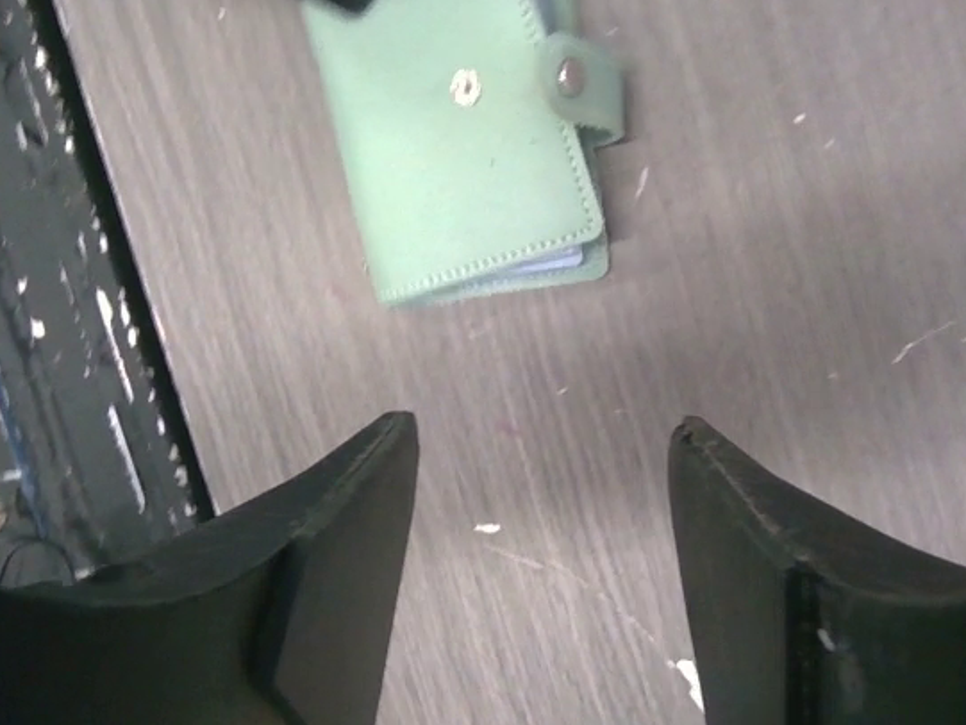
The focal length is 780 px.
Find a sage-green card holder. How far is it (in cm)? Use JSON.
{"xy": [475, 104], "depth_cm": 21.6}
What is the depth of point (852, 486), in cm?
24.2
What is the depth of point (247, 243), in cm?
26.3
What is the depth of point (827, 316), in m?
0.237
